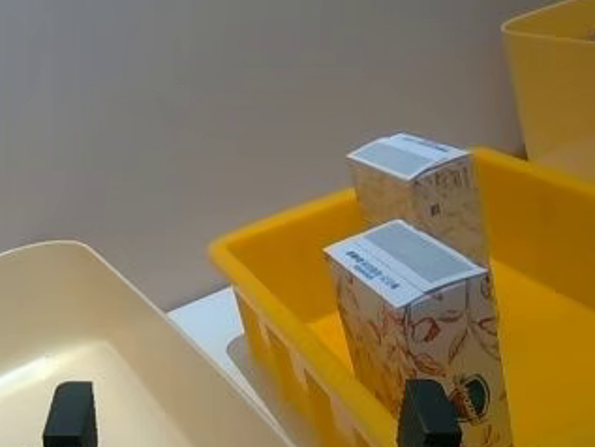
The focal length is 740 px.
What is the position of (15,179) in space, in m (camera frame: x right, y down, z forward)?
(-0.172, -0.027, 0.438)

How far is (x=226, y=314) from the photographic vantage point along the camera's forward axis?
48.7 cm

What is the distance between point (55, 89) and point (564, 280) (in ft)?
1.011

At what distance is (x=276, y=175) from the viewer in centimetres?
51.9

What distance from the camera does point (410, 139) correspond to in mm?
392

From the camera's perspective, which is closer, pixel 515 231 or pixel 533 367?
pixel 533 367

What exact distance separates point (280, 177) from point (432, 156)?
17.6 centimetres

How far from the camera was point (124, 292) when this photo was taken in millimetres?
376

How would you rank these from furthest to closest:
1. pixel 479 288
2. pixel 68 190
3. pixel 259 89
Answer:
pixel 259 89 > pixel 68 190 > pixel 479 288

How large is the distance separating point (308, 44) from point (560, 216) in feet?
0.669

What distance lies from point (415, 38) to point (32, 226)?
0.970 ft

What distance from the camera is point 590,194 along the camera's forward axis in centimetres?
37.1

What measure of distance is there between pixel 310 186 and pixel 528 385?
23.1 cm

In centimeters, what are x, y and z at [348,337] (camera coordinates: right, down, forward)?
(2.1, 4.7, 30.8)

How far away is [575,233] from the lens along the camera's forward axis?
1.274 feet

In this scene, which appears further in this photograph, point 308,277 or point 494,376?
point 308,277

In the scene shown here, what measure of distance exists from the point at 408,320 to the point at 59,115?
28.1cm

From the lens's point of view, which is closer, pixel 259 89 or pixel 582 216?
pixel 582 216

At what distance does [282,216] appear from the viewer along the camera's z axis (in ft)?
1.394

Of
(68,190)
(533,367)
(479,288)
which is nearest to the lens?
(479,288)

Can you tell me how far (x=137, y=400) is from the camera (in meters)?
0.399

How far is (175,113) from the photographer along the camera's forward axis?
0.473m

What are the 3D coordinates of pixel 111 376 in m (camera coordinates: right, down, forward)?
(-0.111, 0.091, 0.428)
